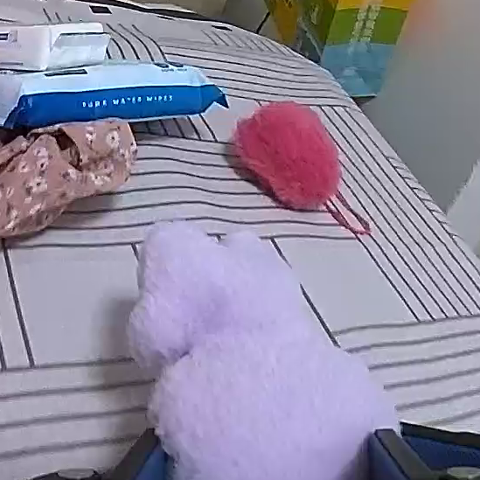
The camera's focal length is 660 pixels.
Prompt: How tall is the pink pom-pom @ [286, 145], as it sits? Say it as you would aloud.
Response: four centimetres

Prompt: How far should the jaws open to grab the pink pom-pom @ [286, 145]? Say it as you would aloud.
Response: four centimetres

